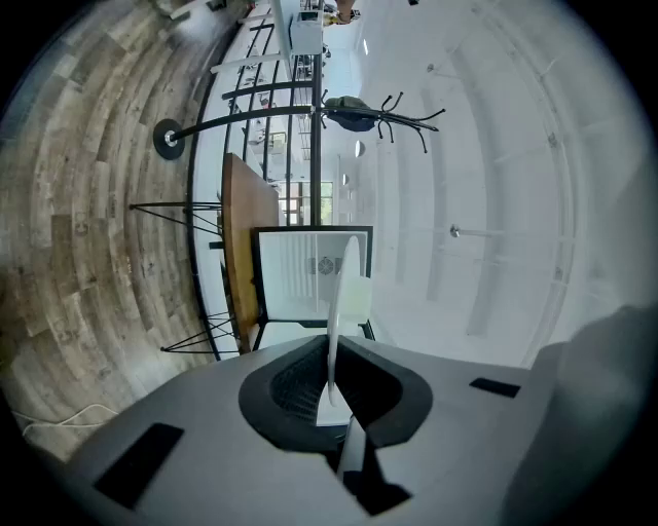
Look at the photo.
whats closer to the camera the surface at <315, 198> or the surface at <240, 180>
surface at <240, 180>

Depth reading at the surface at <248, 337> (inches)?
25.8

For this photo, is the surface at <446, 260> or the surface at <260, 258> closer to the camera?
surface at <260, 258>

